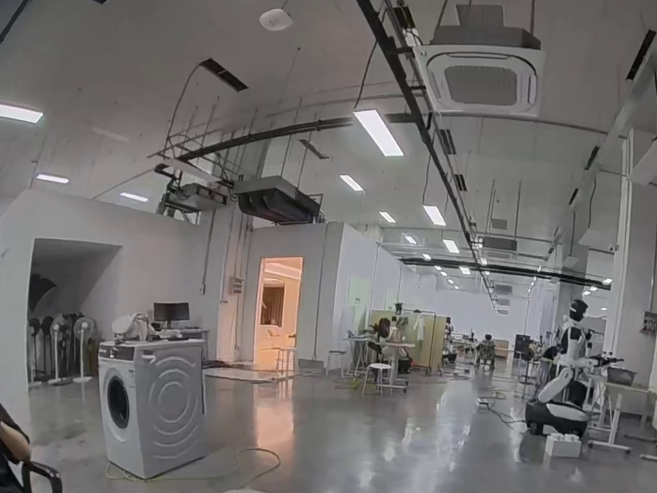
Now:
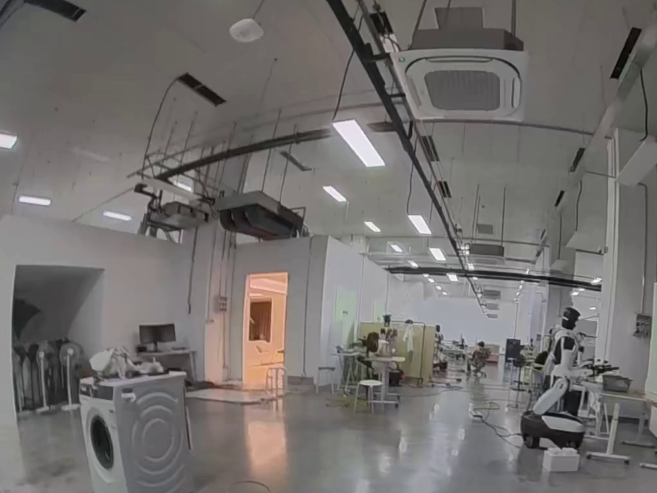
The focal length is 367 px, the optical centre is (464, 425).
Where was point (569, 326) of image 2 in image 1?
[576, 317]
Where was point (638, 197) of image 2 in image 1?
[650, 196]
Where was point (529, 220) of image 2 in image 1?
[542, 216]
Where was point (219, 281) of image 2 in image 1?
[234, 264]
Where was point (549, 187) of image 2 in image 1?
[563, 184]
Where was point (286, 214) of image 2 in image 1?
[304, 200]
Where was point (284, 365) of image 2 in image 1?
[295, 348]
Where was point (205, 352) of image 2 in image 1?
[218, 332]
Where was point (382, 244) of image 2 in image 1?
[397, 235]
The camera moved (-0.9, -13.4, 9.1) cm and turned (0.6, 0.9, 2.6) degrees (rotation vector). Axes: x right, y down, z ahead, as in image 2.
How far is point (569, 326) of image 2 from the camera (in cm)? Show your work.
Same point in image 1: (576, 317)
Lens distortion: too large to triangulate
Depth ≈ 377.5 cm
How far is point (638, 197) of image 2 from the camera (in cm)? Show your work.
Same point in image 1: (650, 196)
Lens distortion: too large to triangulate
Depth ≈ 485.6 cm
